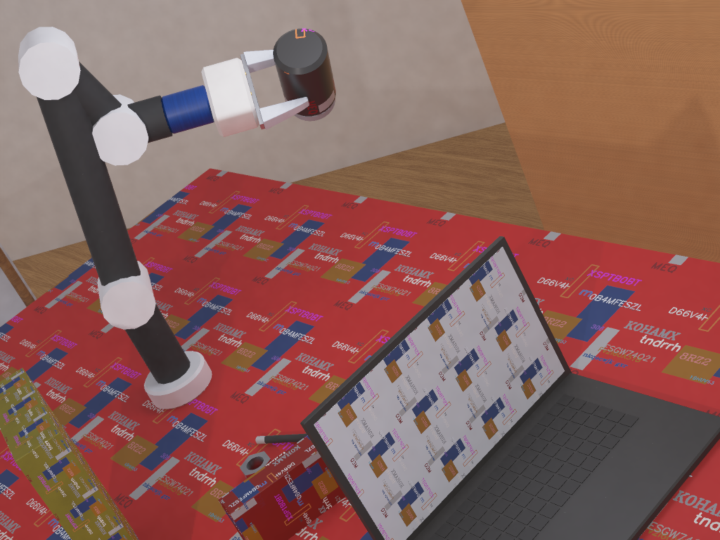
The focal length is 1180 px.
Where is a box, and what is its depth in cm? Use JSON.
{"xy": [283, 495], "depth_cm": 140.5}
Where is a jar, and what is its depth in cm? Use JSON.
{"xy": [306, 72], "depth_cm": 157.1}
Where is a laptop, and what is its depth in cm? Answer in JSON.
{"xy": [499, 427], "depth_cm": 139.6}
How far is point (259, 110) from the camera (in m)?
1.618
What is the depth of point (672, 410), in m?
1.339
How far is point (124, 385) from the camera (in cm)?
187.5
